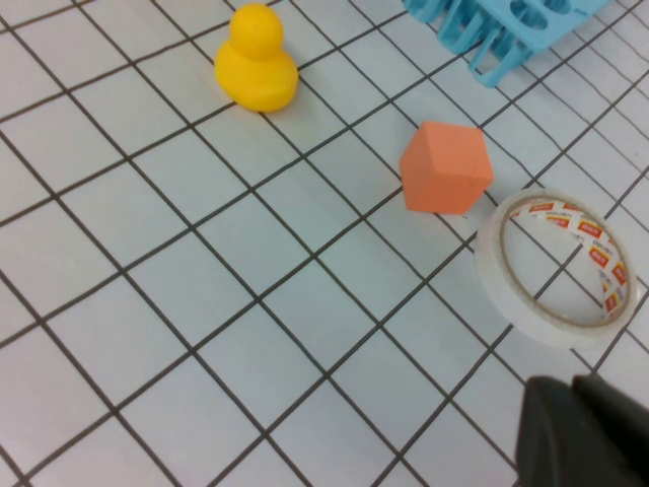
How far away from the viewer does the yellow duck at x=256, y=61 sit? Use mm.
334 mm from the camera.

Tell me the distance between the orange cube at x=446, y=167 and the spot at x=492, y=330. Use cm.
It comes to 9.1 cm.

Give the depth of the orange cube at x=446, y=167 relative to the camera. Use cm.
The camera is 32.3 cm from the orange cube at x=446, y=167.

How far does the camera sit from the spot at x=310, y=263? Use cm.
31.5 cm.

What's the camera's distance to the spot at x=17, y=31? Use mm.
It's about 325 mm away.

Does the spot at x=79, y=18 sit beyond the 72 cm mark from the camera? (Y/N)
N.

